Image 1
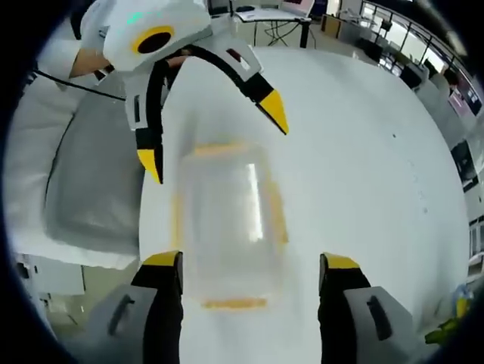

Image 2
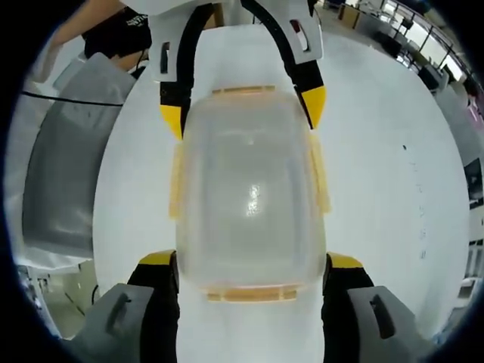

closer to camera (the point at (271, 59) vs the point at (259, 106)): The point at (259, 106)
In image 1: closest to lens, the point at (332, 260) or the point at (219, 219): The point at (332, 260)
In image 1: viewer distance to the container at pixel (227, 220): 22cm
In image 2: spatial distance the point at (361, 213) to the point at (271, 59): 32cm
